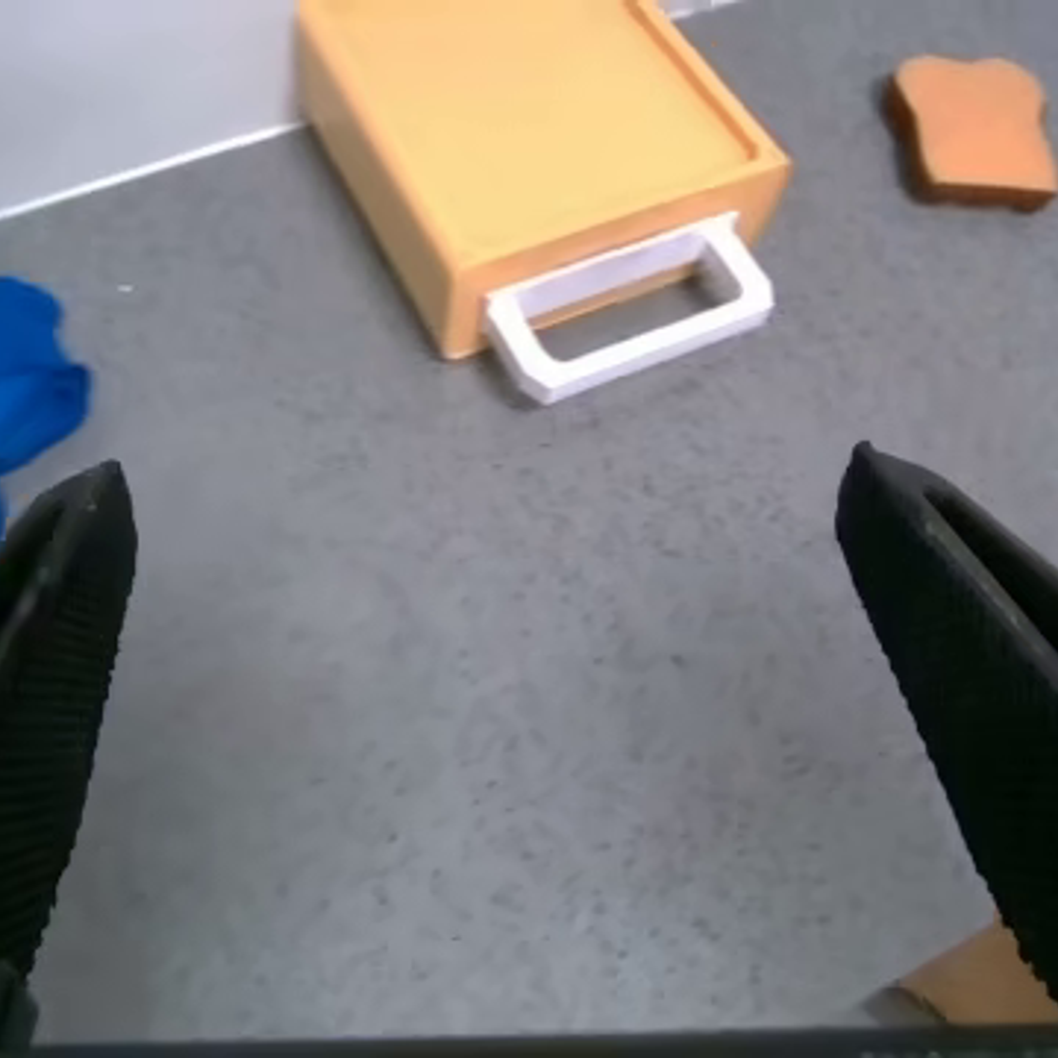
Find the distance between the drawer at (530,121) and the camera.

0.503 meters

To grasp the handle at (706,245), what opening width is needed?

0.062 meters

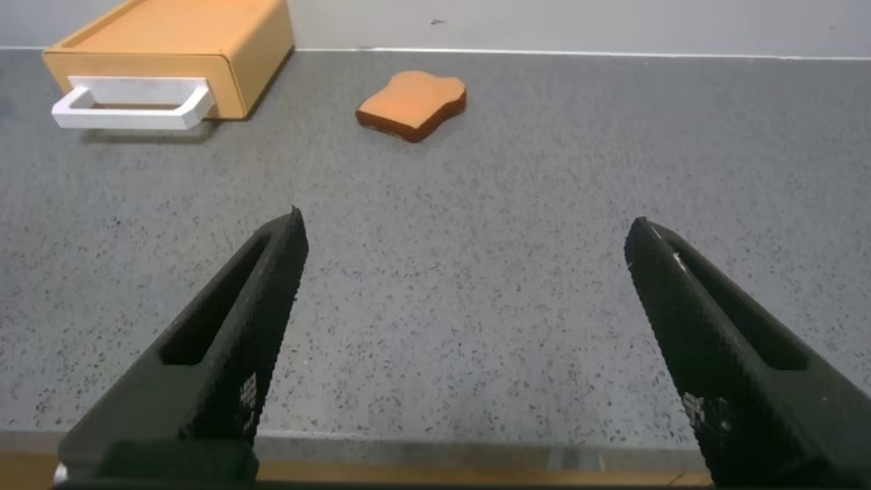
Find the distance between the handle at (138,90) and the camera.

0.471 meters

